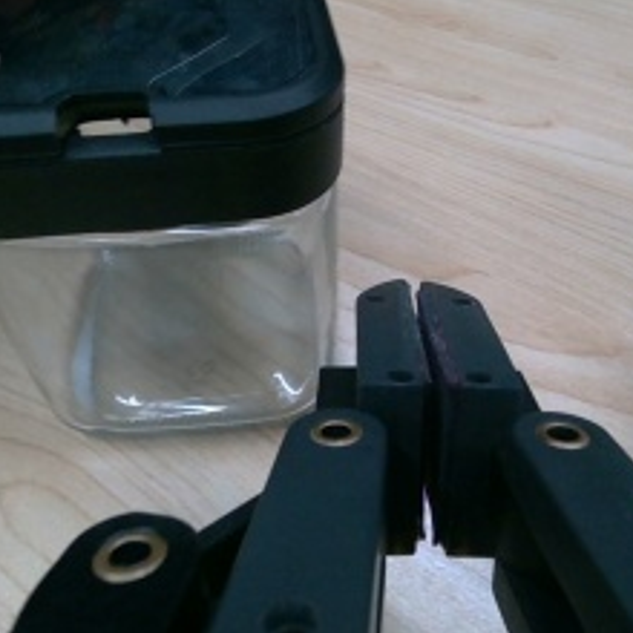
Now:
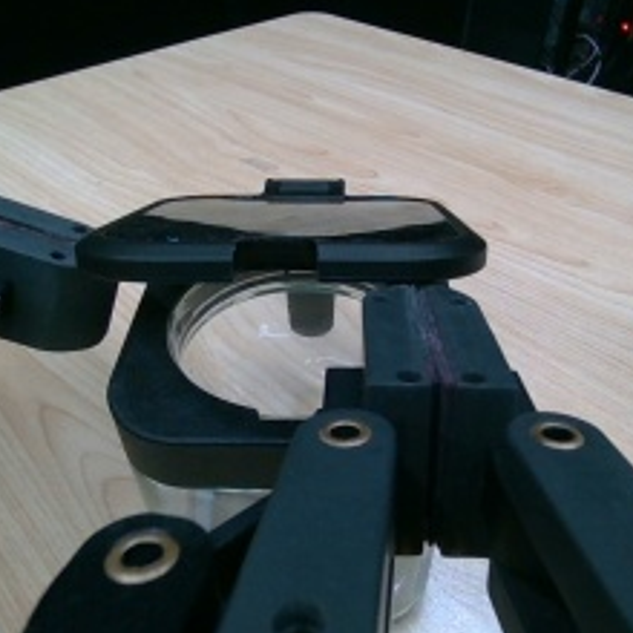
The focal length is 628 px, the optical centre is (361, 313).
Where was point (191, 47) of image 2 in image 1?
out of view
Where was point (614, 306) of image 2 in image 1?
[508, 141]
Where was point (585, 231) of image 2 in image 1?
[478, 65]
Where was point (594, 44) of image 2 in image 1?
out of view
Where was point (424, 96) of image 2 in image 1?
out of view
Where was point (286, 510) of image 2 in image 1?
on the gripper
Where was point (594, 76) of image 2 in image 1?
out of view
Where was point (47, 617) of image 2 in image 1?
on the gripper
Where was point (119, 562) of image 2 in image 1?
on the gripper
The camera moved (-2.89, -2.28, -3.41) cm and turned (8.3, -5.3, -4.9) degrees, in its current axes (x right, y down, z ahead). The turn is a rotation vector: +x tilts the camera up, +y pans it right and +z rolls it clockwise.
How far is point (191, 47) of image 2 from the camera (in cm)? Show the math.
In image 1: out of view, so can't triangulate
Depth by eye: about 55.2 cm
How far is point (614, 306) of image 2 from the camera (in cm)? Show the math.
In image 1: (508, 141)
Lens distortion: small
With the camera's turn undone = (508, 141) rotated by (-8.3, 5.3, 4.9) degrees = (576, 248)
Parallax in y = 248 - 306 = -58 px
Pixels from centre = 248 - 313 = -65 px
Depth = (focal length * move down - pixels from centre * move ahead) / parallax = (628 * (-2.28) - (-65) * (-3.41)) / (-58) = (-1431.84 - 221.65) / (-58) = -1653.49 / (-58) = 28.5 cm
